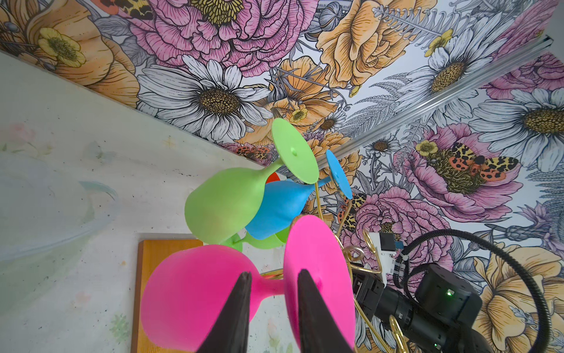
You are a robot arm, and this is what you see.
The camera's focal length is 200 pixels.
Question: I need to know: is the surface at (x=80, y=198) nearer the camera than the surface at (x=315, y=24) is?
Answer: Yes.

Question: If I drew a straight line from the surface at (x=315, y=24) to the surface at (x=80, y=198), how long would it be? Reply in plain English.
Answer: It's about 52.5 cm.

Question: Need the farther of the surface at (x=73, y=74) and the surface at (x=206, y=162) from the camera. Reply in plain English.
Answer: The surface at (x=206, y=162), I'd say.

Question: what is distance of the surface at (x=377, y=212) to the camera
Reply in plain English.
Answer: Estimated at 77.7 cm.

Question: Measured from the camera, is the surface at (x=365, y=222) farther than the surface at (x=242, y=21)?
Answer: Yes.

Question: If you stretched a string from the surface at (x=206, y=162) straight to the surface at (x=242, y=21), how long would it be? Reply in plain English.
Answer: 33.9 cm or so.

